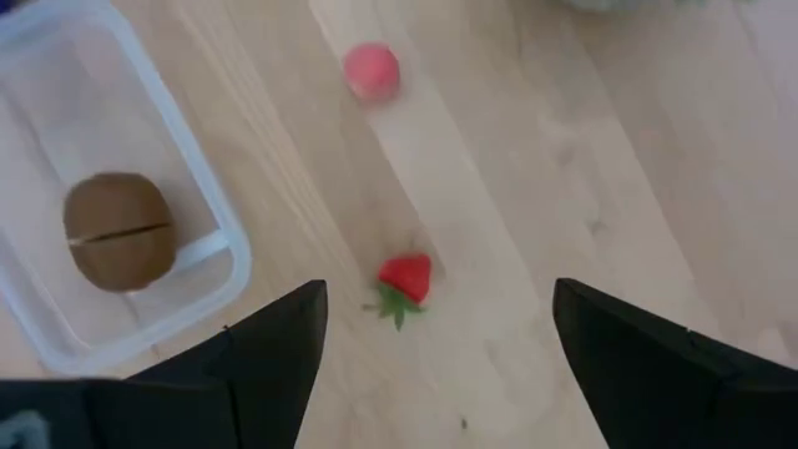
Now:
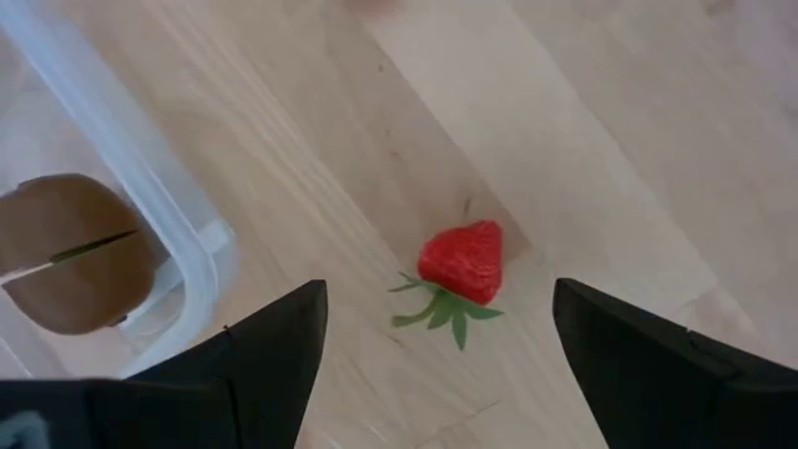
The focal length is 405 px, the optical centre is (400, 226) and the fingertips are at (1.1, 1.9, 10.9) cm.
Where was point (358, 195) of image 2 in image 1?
[341, 223]
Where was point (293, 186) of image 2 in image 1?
[297, 211]
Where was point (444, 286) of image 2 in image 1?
[396, 288]
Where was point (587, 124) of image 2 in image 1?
[488, 202]
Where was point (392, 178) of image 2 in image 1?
[366, 216]
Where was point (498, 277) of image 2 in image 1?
[427, 288]
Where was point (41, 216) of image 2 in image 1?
[112, 202]
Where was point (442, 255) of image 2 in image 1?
[396, 271]
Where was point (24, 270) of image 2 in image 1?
[92, 239]
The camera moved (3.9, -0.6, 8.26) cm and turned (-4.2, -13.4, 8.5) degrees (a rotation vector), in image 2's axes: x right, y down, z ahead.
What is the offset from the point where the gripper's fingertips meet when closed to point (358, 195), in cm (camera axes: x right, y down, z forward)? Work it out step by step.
Match in image 1: (341, 223)
Lens distortion: small
Without the rotation = (341, 223) rotated by (4.2, 13.4, -8.5) degrees = (434, 195)
Shift in x = 434 − 358 = 76 px
Pixels from centre = 434 − 400 = 34 px
Depth = (focal length × move right − pixels from centre × move ahead) ÷ shift = (405 × 3.9 − 34 × 8.26) ÷ 76 = (1579.5 − 280.84) ÷ 76 = 1298.66 ÷ 76 = 17.1 cm
Right of the camera = (x − centre x) × depth ÷ focal length = (358 − 400) × 17.1 ÷ 405 = -1.8 cm
Down from the camera = (y − centre y) × depth ÷ focal length = (195 − 226) × 17.1 ÷ 405 = -1.3 cm
Offset = (right, down, depth) − fingertips = (-1.8, -1.3, 17.1) − (1.1, 1.9, 10.9) = (-2.9, -3.2, 6.2) cm
Between the fingers? no
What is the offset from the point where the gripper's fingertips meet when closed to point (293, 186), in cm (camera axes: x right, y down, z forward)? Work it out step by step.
Match in image 1: (297, 211)
Lens distortion: small
Without the rotation = (297, 211) rotated by (4.2, 13.4, -8.5) degrees = (390, 190)
Shift in x = 390 − 293 = 97 px
Pixels from centre = 390 − 400 = -10 px
Depth = (focal length × move right − pixels from centre × move ahead) ÷ shift = (405 × 3.9 − (-10) × 8.26) ÷ 97 = (1579.5 − (-82.6)) ÷ 97 = 1662.1 ÷ 97 = 17.1 cm
Right of the camera = (x − centre x) × depth ÷ focal length = (293 − 400) × 17.1 ÷ 405 = -4.5 cm
Down from the camera = (y − centre y) × depth ÷ focal length = (186 − 226) × 17.1 ÷ 405 = -1.7 cm
Offset = (right, down, depth) − fingertips = (-4.5, -1.7, 17.1) − (1.1, 1.9, 10.9) = (-5.6, -3.6, 6.2) cm
Between the fingers? no
